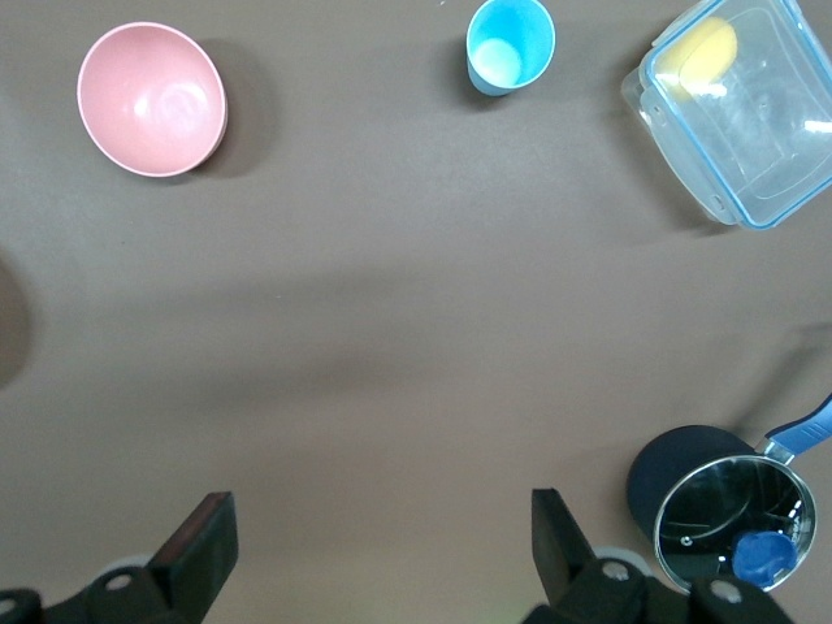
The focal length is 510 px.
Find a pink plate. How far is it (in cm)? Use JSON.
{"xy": [151, 94], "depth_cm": 50.0}
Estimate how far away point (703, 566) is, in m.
0.566
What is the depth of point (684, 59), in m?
0.456
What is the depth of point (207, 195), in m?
0.536
